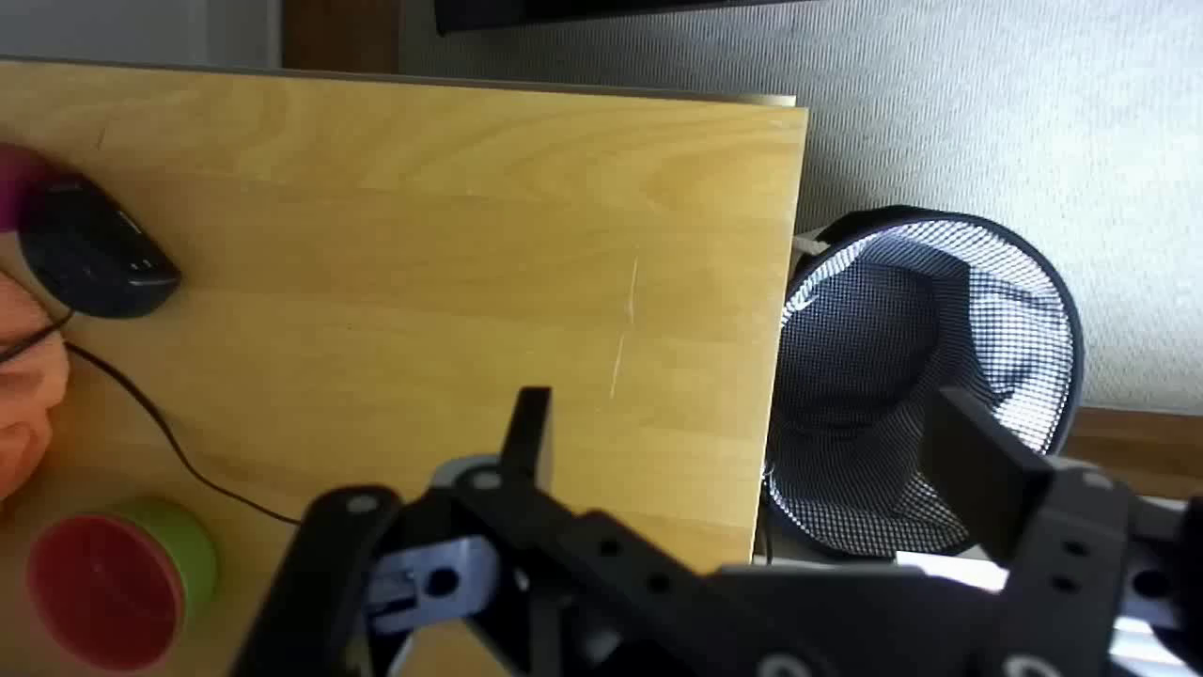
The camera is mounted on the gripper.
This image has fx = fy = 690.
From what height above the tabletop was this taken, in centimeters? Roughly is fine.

34 cm

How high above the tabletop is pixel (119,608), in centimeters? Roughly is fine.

3 cm

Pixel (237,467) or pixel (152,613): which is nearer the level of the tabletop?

Pixel (237,467)

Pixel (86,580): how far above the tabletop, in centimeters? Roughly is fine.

3 cm

